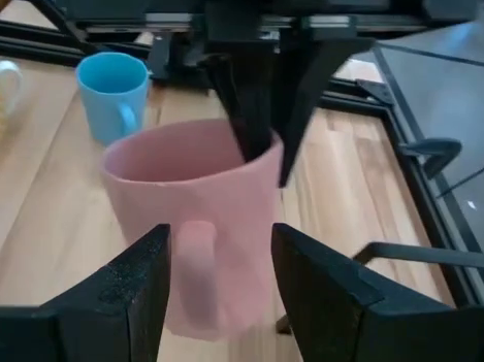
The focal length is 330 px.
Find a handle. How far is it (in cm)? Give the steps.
Position in the image: (192, 262)
Edges: (177, 276), (215, 274)
Span in the image = √((215 − 177)² + (276 − 274)²) = 38 px
Real span ≈ 1.3 cm
Distance from the camera = focal length × real span ÷ span in the image = 330 × 1.3 ÷ 38 = 11.3 cm
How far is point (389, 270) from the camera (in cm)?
41.2
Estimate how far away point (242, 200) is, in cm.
12.9
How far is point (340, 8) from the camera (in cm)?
14.3
